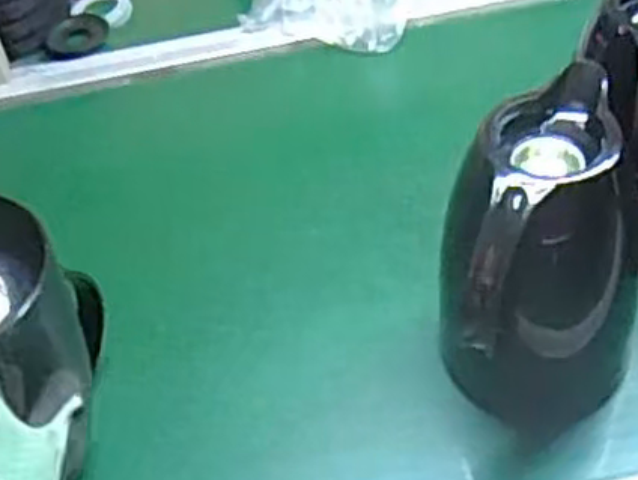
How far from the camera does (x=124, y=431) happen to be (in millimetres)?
668

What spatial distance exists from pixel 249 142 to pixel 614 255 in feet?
1.594

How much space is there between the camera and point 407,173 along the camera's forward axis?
0.997 meters

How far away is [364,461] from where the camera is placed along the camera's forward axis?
2.183 feet

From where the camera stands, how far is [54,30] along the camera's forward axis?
3.261 ft

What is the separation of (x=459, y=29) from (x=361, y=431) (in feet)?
1.456

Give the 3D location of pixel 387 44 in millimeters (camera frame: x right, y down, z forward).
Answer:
(65, -185, 933)

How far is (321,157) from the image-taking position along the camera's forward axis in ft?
3.275

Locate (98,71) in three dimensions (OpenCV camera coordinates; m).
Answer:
(-0.209, -0.160, 0.946)

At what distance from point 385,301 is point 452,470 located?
0.146 meters

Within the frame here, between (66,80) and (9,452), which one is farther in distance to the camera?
(66,80)

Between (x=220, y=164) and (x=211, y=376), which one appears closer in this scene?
(x=211, y=376)

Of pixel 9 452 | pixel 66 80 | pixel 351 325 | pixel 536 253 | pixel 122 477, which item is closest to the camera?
pixel 9 452

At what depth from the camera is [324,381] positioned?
698mm

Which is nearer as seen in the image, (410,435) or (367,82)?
(410,435)

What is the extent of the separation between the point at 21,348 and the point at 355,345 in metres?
0.255

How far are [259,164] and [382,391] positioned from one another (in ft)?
1.198

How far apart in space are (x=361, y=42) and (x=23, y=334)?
1.614ft

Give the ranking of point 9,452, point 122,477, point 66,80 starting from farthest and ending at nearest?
point 66,80, point 122,477, point 9,452

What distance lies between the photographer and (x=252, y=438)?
2.207 feet

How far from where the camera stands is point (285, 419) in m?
0.679

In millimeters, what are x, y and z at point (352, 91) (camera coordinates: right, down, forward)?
(34, -148, 982)

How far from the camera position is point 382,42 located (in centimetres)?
93.1
